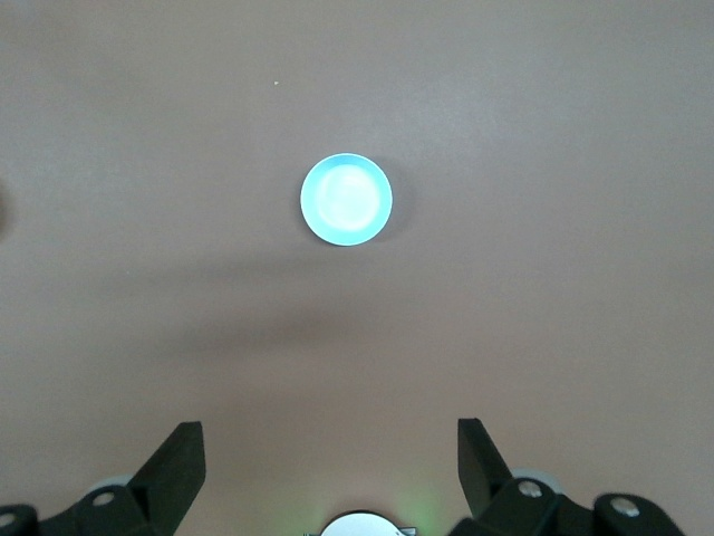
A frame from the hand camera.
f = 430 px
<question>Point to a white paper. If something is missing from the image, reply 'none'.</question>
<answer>none</answer>
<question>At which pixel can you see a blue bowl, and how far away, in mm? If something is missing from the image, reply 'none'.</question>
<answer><347, 200>, 593mm</answer>
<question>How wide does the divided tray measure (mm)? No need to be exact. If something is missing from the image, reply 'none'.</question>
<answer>none</answer>
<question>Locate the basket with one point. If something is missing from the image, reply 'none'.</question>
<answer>none</answer>
